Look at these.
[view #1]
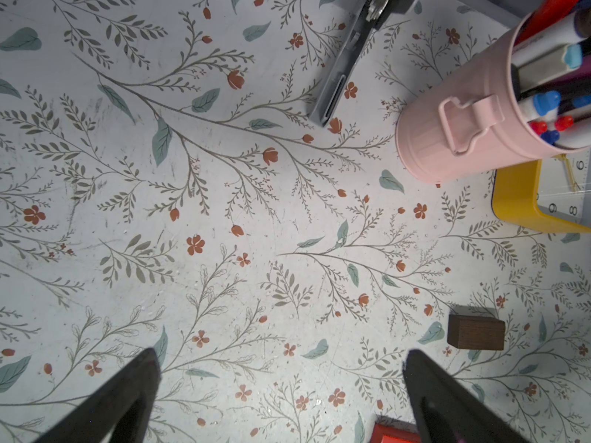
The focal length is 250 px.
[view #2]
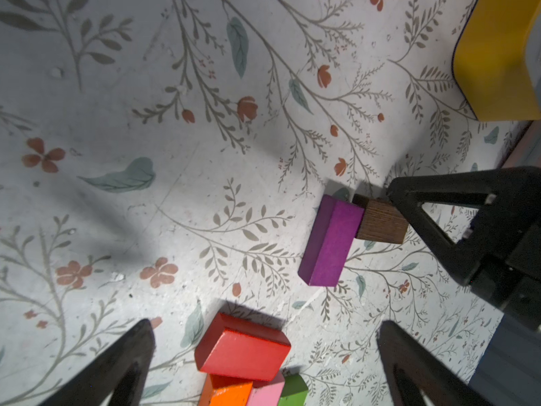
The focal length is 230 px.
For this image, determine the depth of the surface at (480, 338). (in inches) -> Around 17 inches.
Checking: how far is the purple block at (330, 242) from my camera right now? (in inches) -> It's roughly 6 inches from the lens.
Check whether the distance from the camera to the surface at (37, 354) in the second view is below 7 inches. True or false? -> True
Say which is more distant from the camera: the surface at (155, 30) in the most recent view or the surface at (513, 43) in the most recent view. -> The surface at (513, 43) in the most recent view is more distant.
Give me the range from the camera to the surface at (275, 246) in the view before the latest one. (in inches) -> The surface at (275, 246) in the view before the latest one sits about 9 inches away.
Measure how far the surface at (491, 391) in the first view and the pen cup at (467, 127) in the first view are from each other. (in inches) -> Straight line: 11 inches.
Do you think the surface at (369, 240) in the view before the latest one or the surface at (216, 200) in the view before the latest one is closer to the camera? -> Pretty sure it's the surface at (216, 200) in the view before the latest one.
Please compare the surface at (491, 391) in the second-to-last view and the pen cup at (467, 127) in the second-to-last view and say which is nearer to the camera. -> It looks like the pen cup at (467, 127) in the second-to-last view is nearer.
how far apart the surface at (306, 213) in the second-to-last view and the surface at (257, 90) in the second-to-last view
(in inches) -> The distance is about 5 inches.
